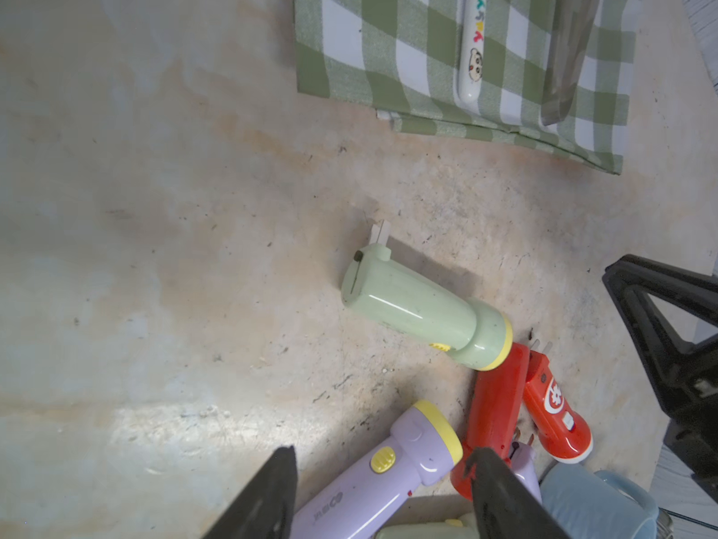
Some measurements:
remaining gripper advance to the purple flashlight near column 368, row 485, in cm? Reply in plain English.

To be level with the purple flashlight near column 368, row 485, the gripper must still advance 5.2 cm.

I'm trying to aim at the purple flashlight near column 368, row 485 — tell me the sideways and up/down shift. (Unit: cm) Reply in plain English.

You point straight at the purple flashlight near column 368, row 485 after moving 0.5 cm to the left and 9.9 cm down.

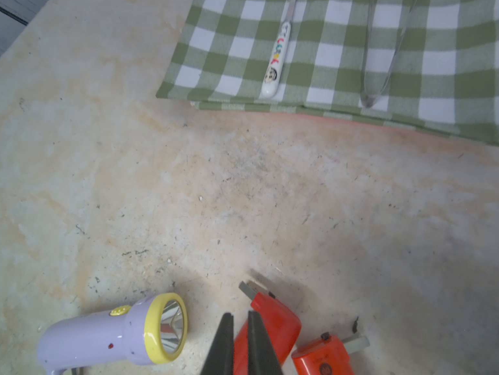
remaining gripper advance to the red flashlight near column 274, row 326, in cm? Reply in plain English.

To be level with the red flashlight near column 274, row 326, the gripper must still advance 3.5 cm.

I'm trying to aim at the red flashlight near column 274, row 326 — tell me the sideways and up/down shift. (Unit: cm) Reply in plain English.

You point straight at the red flashlight near column 274, row 326 after moving 2.2 cm to the right and 5.7 cm down.

